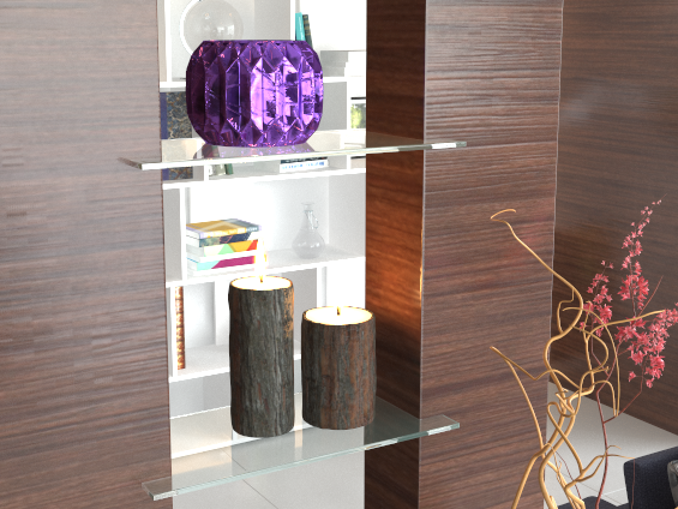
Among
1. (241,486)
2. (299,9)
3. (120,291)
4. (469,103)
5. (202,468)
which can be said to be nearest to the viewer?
(120,291)

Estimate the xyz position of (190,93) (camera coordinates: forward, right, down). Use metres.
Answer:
(1.01, -0.14, -0.15)

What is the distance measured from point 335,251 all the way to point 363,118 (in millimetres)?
587

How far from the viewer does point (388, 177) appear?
1.11m

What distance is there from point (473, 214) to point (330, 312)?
0.59 feet

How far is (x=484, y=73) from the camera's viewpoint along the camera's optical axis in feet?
3.51

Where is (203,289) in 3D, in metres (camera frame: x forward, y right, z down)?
(4.25, -0.54, 0.14)

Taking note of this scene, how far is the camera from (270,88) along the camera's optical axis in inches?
37.9

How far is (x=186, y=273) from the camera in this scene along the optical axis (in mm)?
3856

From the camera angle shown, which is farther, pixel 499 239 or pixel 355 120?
pixel 355 120

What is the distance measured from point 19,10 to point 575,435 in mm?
3872

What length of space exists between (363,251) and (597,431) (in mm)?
1234

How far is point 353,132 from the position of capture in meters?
1.12

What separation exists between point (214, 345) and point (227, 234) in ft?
1.82

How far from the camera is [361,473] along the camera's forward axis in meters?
4.01

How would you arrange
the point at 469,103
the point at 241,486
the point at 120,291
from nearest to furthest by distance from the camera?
the point at 120,291 < the point at 469,103 < the point at 241,486

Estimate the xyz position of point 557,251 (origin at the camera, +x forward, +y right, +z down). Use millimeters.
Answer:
(4875, 1004, -15)

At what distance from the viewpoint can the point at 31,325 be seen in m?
0.88

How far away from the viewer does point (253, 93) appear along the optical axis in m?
0.96

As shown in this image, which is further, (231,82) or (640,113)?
(640,113)

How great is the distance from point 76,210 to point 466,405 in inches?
18.9

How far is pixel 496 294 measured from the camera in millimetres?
1132

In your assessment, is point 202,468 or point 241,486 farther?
point 241,486
